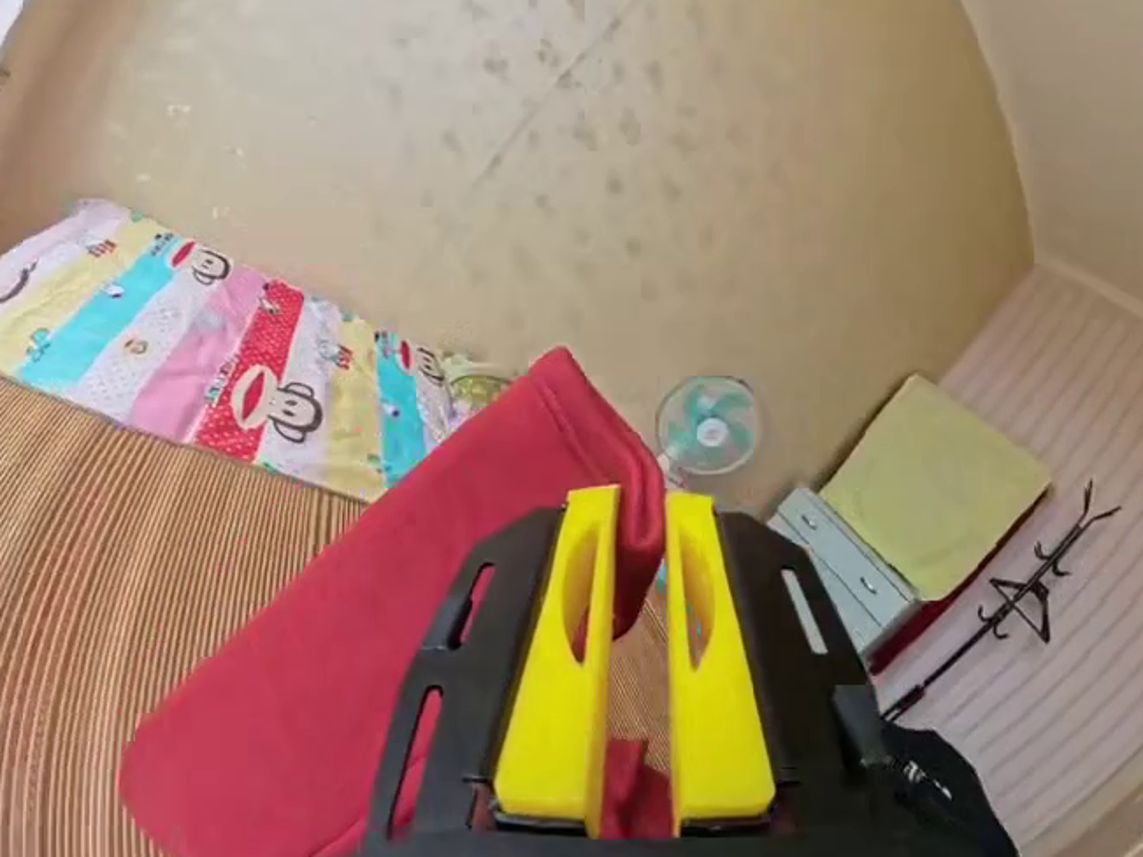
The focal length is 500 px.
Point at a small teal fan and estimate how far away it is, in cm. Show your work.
Pixel: (708, 427)
Edge pixels: (656, 429), (756, 422)
Size in pixels = sqrt((756 - 656)^2 + (429 - 422)^2) = 100 px
Physical size: about 39.5 cm
Distance from the camera = focal length * physical size / size in pixels = 500 * 39.5 / 100 = 197.5 cm
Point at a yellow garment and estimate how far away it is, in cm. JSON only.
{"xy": [931, 485], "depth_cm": 254.4}
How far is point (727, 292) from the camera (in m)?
1.930
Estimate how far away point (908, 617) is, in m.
2.530
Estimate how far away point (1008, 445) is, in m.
2.293
